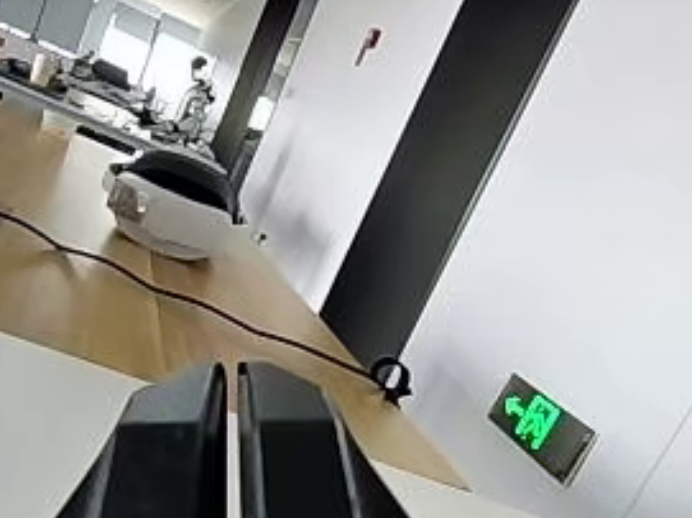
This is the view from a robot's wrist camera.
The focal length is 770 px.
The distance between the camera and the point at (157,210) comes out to 0.871 m.
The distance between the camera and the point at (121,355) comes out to 0.501 m.
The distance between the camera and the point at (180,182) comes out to 0.997 m.
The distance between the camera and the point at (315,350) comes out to 0.725 m.
